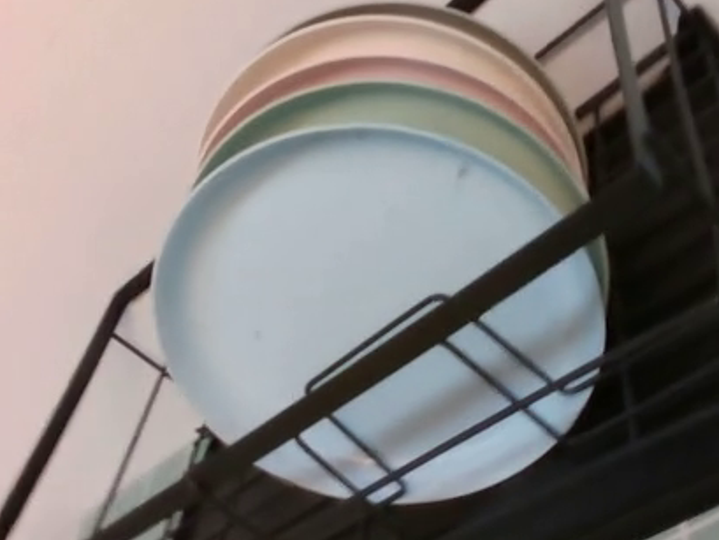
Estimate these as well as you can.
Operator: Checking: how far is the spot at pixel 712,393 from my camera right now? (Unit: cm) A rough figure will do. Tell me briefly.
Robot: The estimated depth of the spot at pixel 712,393 from the camera is 36 cm.
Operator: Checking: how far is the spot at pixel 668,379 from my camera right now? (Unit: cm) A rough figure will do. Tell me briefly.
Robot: The estimated depth of the spot at pixel 668,379 from the camera is 38 cm.
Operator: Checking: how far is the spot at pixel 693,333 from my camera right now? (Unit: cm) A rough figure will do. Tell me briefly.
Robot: The estimated depth of the spot at pixel 693,333 from the camera is 39 cm.
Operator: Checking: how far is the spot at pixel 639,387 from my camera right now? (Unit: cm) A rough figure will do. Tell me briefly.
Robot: The estimated depth of the spot at pixel 639,387 from the camera is 39 cm.
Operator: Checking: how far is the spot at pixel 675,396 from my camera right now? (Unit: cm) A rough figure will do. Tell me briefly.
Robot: The estimated depth of the spot at pixel 675,396 from the camera is 36 cm.
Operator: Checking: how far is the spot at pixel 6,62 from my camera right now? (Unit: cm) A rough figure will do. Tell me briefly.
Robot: The estimated depth of the spot at pixel 6,62 from the camera is 59 cm.
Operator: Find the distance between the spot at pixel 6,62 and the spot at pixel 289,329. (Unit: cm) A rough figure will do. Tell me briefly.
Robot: The distance from the spot at pixel 6,62 to the spot at pixel 289,329 is 27 cm.
